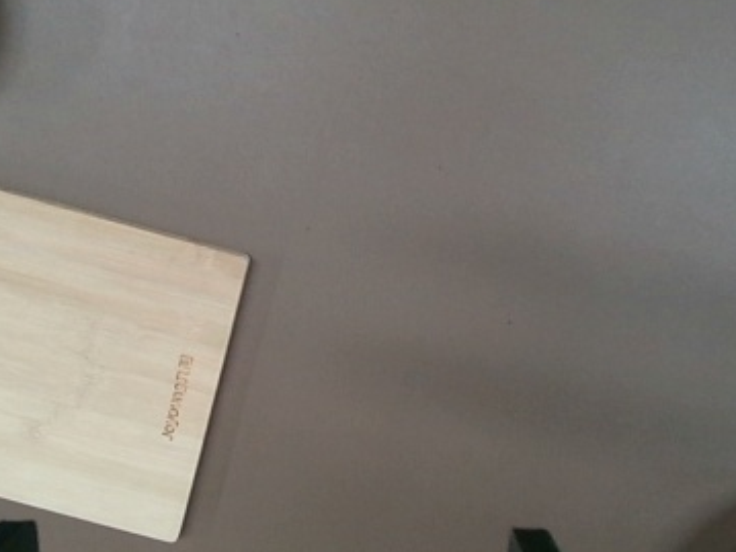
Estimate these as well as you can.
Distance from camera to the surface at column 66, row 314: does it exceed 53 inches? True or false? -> False
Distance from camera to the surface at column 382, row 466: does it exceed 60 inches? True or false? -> False
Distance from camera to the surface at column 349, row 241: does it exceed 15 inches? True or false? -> True
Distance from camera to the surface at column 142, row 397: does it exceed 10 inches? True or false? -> True
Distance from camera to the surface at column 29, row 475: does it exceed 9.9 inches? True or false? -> True
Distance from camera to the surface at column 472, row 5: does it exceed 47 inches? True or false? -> False
